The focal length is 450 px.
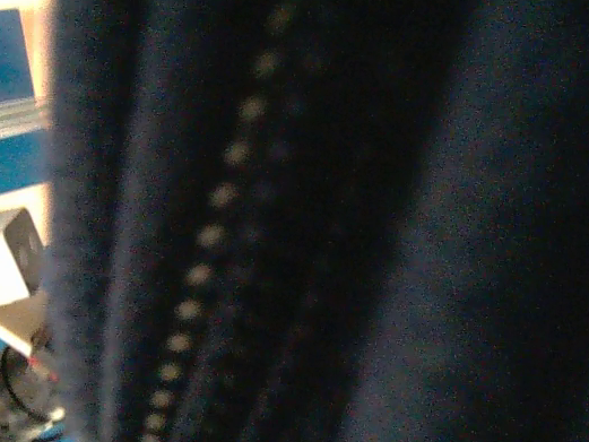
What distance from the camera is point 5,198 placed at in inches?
28.39

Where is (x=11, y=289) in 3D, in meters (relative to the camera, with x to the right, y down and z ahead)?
(-0.148, 0.036, 0.221)

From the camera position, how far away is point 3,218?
23.0cm

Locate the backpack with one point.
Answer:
[416, 243]

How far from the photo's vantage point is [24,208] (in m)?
0.25

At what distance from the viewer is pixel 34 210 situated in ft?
2.43

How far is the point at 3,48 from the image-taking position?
580 mm

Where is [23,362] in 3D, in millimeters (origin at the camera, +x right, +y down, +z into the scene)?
(-158, 82, 246)

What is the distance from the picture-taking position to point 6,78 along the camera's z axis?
2.109 ft

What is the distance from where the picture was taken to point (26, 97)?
0.71 meters

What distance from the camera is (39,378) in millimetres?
236
